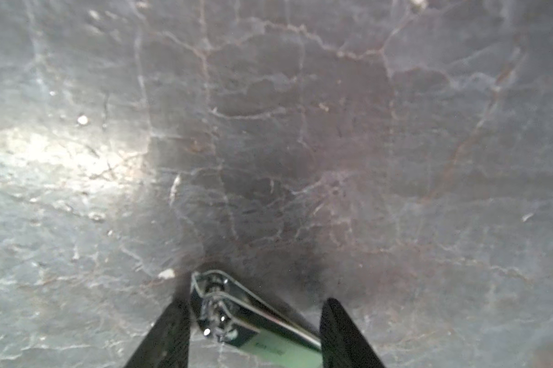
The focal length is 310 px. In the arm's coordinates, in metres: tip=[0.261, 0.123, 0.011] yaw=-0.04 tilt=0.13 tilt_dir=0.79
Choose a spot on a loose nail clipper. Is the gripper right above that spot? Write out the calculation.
Loose nail clipper: pixel (253, 334)
Going straight down, the gripper lands at: (258, 327)
Offset right in the image ≈ -0.001 m
Offset up in the image ≈ 0.000 m
Image right, in the arm's axes = (cos(yaw), sin(yaw)) = (cos(-0.04), sin(-0.04)) = (0.999, -0.040)
Image up, in the arm's axes = (-sin(yaw), cos(yaw)) = (0.040, 0.999)
Move = offset right × image right + offset up × image up = -0.001 × (0.999, -0.040) + 0.000 × (0.040, 0.999) = (-0.001, 0.000) m
Goal = tip + move = (0.261, 0.123) + (-0.001, 0.000) = (0.260, 0.123) m
Length of the move = √((-0.001)² + 0.000²) = 0.001 m
Lined up (within 0.02 m)? 0.001 < 0.02, so yes
